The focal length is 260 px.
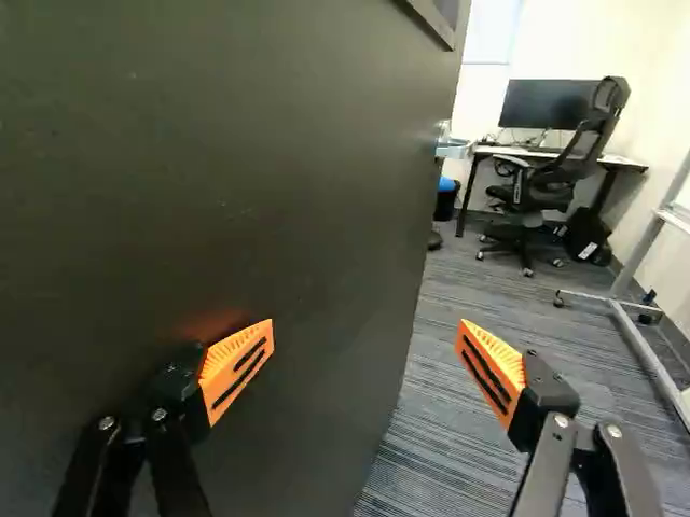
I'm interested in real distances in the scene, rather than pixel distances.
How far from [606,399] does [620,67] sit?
2548 mm

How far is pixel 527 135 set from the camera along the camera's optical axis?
92.66 inches

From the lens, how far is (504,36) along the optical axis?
6.900ft

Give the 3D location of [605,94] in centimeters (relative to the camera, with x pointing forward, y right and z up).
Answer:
(144.0, 145.9, 102.5)

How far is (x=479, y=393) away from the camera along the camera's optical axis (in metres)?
1.13

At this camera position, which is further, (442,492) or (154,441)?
(442,492)

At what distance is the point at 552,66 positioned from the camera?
6.855 feet

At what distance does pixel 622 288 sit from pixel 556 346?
588 mm

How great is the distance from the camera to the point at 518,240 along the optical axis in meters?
2.30

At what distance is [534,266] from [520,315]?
727 millimetres

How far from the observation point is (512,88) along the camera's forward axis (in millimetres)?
2107

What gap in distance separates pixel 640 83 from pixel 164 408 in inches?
132.31

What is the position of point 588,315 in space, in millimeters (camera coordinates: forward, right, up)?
(1571, 1450, -278)

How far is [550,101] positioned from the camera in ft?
6.75

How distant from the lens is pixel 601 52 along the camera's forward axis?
1943mm

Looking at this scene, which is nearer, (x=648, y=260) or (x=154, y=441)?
(x=154, y=441)

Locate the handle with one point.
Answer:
(452, 145)
